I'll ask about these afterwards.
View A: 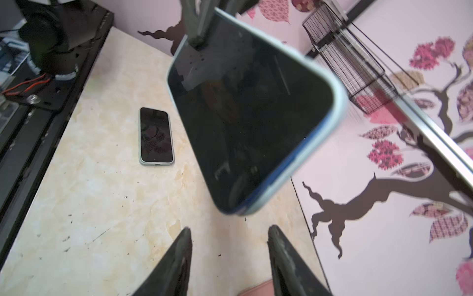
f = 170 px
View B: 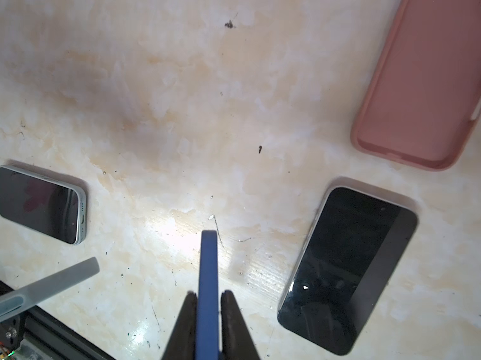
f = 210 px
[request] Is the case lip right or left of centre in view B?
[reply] Left
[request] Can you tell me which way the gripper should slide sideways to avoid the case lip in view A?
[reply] Left
